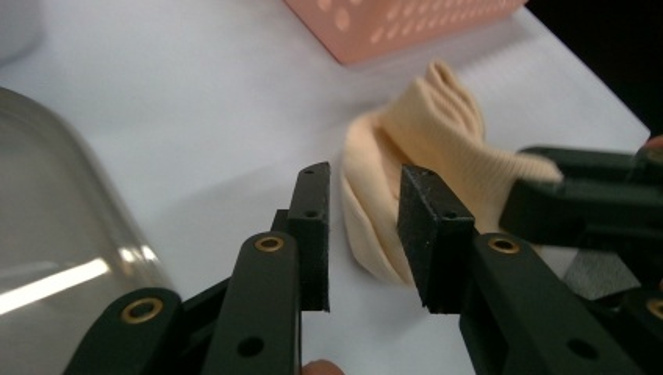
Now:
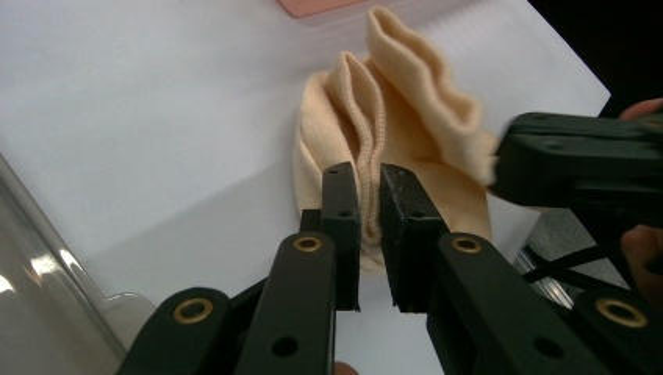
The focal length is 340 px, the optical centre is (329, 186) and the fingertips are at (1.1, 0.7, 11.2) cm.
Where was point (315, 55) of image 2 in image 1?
[359, 99]
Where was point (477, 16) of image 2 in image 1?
[511, 58]
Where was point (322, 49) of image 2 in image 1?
[366, 93]
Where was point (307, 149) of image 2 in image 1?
[349, 185]
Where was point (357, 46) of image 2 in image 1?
[398, 89]
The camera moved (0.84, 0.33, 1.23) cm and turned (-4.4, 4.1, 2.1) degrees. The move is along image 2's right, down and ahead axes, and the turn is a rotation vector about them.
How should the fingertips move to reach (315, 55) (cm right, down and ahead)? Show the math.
Same point in image 1: (359, 99)
Lens distortion: small
Corrected for the turn = (359, 99) rotated by (4.4, -4.1, -2.1) degrees = (331, 70)
Disparity in x = 331 - 315 = 16 px
Pixels from centre = 331 - 329 = 2 px
Depth = (focal length · move right - pixels from centre · move ahead) / disparity = (340 · 0.84 - 2 · 1.23) / 16 = (285.6 - 2.46) / 16 = 283.14 / 16 = 17.7 cm
Right of the camera = (x - centre x) · depth / focal length = (315 - 329) · 17.7 / 340 = -0.7 cm
Down from the camera = (y - centre y) · depth / focal length = (55 - 186) · 17.7 / 340 = -6.8 cm
From the fingertips = (right, down, depth) - fingertips = (-0.7, -6.8, 17.7) - (1.1, 0.7, 11.2) = (-1.8, -7.5, 6.5) cm
Between the fingers? no
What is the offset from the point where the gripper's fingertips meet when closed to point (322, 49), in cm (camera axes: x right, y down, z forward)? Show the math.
Same point in image 1: (366, 93)
Lens distortion: small
Corrected for the turn = (366, 93) rotated by (4.4, -4.1, -2.1) degrees = (338, 64)
Disparity in x = 338 - 322 = 16 px
Pixels from centre = 338 - 329 = 9 px
Depth = (focal length · move right - pixels from centre · move ahead) / disparity = (340 · 0.84 - 9 · 1.23) / 16 = (285.6 - 11.07) / 16 = 274.53 / 16 = 17.2 cm
Right of the camera = (x - centre x) · depth / focal length = (322 - 329) · 17.2 / 340 = -0.4 cm
Down from the camera = (y - centre y) · depth / focal length = (49 - 186) · 17.2 / 340 = -6.9 cm
From the fingertips = (right, down, depth) - fingertips = (-0.4, -6.9, 17.2) - (1.1, 0.7, 11.2) = (-1.5, -7.6, 6.0) cm
Between the fingers? no
